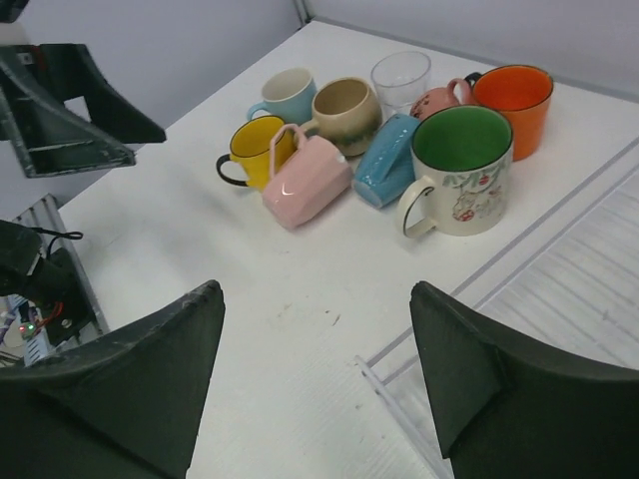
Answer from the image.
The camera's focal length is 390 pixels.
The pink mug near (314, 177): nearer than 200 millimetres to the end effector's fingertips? no
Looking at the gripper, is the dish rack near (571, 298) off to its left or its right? Should be right.
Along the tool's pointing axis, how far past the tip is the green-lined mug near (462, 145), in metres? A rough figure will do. 0.29 metres more.
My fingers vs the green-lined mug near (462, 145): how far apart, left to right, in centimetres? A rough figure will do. 17 centimetres right, more or less.
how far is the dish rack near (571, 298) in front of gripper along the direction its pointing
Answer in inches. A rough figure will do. The dish rack near (571, 298): 5 inches.
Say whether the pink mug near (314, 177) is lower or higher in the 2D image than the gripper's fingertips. The pink mug near (314, 177) is higher in the 2D image.
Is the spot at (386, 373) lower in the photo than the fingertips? Yes.
